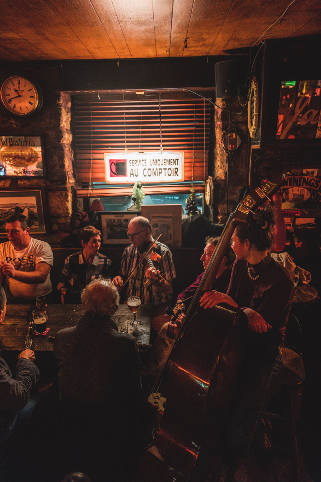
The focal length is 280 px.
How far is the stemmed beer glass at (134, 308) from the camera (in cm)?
275.4
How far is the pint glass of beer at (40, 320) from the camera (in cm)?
271.3
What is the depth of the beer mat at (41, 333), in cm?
268.8
